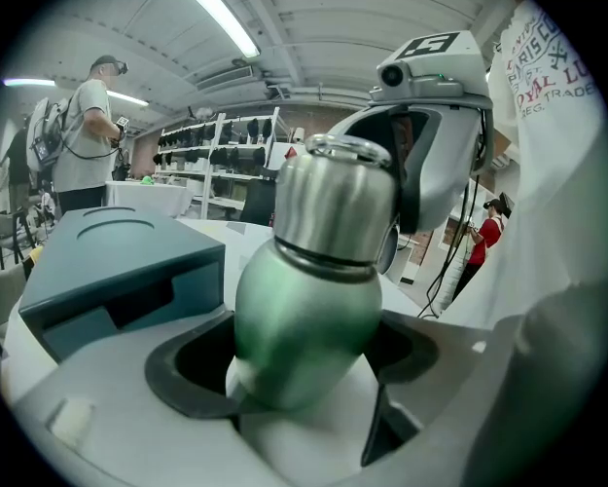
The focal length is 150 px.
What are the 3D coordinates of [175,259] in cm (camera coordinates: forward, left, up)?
(8.5, 9.3, -1.2)

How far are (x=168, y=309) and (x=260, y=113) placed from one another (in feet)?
10.745

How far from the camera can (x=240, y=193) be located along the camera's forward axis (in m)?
2.136

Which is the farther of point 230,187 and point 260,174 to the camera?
point 230,187

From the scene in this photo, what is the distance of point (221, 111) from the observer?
2.186 metres

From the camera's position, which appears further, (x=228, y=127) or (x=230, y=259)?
(x=228, y=127)

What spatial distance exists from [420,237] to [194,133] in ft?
13.948

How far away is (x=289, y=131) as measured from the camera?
2022 millimetres

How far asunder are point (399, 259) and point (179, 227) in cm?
218.0

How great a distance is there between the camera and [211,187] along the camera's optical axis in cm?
205.7

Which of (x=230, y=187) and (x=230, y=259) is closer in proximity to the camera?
(x=230, y=259)

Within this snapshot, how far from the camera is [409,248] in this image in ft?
5.366

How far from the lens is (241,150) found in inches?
68.92

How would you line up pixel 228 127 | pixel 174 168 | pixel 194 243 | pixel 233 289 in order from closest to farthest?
pixel 194 243
pixel 233 289
pixel 228 127
pixel 174 168

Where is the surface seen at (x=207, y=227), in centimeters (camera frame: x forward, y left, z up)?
(36.7, 27.2, 4.5)

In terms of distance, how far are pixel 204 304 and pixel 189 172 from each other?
2914mm

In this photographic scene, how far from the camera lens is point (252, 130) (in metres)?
1.582

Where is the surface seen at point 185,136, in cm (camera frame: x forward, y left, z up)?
(185.3, 218.5, 197.2)

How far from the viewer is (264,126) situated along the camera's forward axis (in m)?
1.553

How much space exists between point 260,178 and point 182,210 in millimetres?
988

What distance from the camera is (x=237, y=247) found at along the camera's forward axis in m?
0.292

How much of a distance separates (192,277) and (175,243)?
32 millimetres

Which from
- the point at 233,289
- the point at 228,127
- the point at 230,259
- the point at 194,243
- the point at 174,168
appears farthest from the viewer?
the point at 174,168
